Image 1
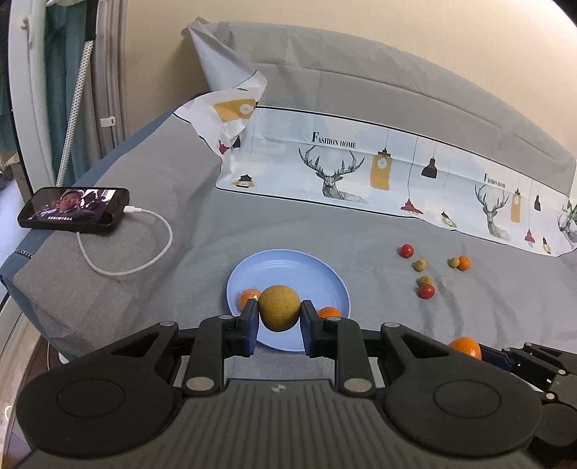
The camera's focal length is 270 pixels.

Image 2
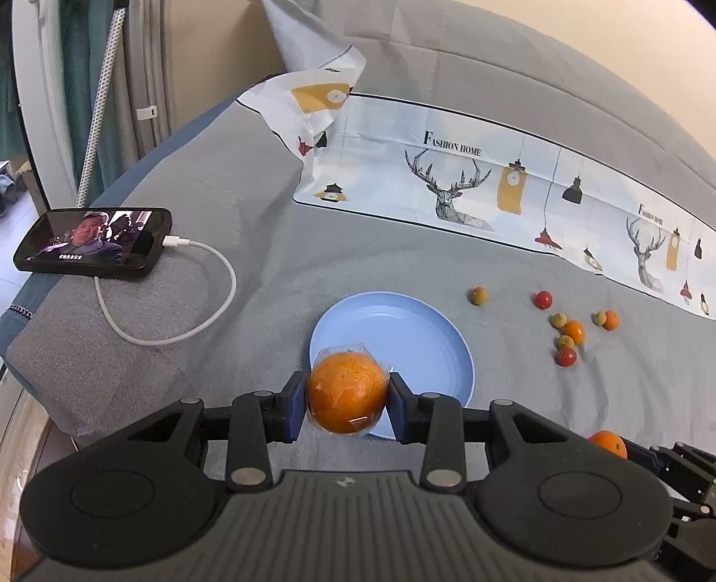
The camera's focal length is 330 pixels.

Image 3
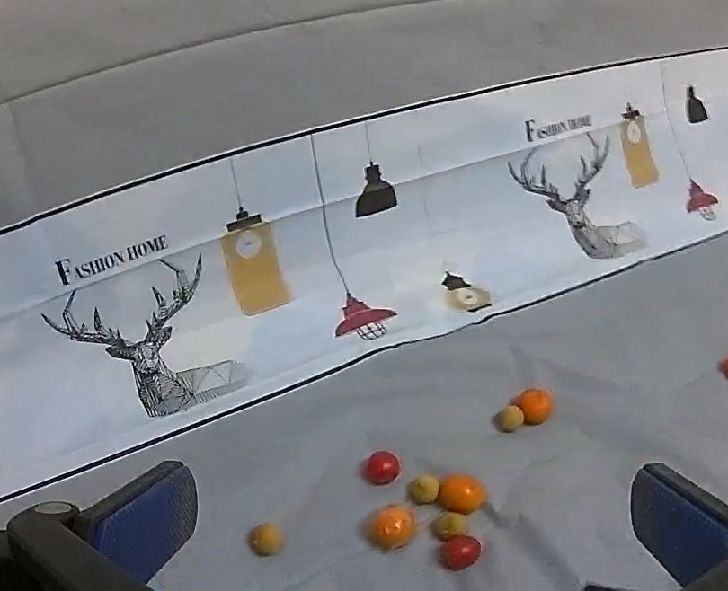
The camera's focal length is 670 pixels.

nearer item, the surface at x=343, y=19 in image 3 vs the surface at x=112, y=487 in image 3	The surface at x=112, y=487 in image 3.
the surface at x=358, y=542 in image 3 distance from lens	0.571 m.
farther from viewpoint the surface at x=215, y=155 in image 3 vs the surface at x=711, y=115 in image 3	The surface at x=711, y=115 in image 3.
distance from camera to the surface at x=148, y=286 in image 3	0.726 m.
